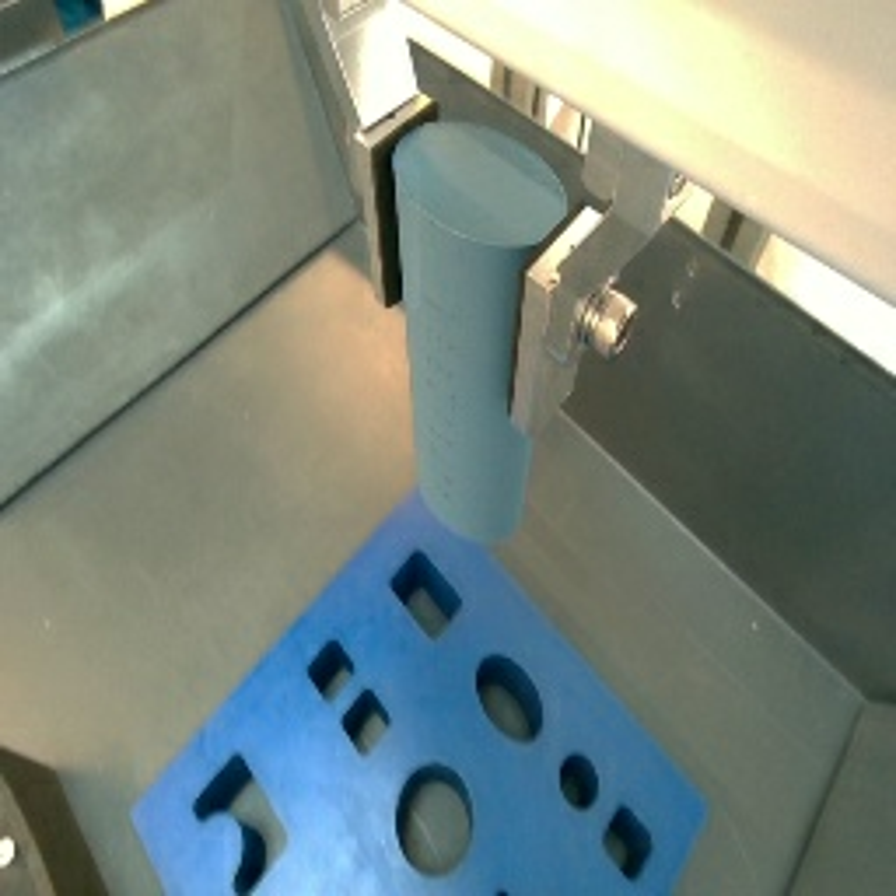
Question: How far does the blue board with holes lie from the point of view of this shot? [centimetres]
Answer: 31

